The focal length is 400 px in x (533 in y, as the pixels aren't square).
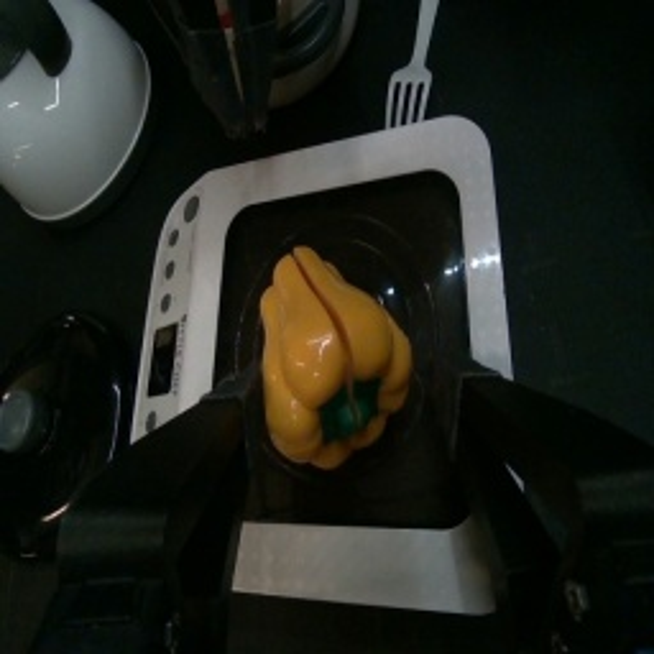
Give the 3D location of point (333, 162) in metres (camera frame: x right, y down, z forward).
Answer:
(0.002, -0.060, 0.197)

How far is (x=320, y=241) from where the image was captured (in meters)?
0.19

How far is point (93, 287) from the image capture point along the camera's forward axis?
0.27 meters

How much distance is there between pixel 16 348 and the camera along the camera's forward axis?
273 millimetres

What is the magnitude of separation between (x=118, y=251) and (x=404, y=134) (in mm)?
199

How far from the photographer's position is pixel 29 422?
0.22 meters

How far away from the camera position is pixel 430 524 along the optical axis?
0.14 meters

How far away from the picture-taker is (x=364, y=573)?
0.15 meters

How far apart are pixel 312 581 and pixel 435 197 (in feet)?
0.43

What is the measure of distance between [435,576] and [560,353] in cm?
9.2

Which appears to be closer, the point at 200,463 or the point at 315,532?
the point at 200,463

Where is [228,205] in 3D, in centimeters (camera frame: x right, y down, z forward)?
(-5.3, -4.7, 21.0)

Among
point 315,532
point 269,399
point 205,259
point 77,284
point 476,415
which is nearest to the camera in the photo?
point 476,415

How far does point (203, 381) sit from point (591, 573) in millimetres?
159

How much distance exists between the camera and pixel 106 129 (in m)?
0.26

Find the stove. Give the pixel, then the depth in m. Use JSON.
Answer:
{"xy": [486, 195], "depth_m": 0.170}

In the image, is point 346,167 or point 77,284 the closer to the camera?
point 346,167

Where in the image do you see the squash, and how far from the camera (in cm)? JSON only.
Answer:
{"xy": [328, 358], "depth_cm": 12.7}

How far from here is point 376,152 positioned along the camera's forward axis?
0.19m
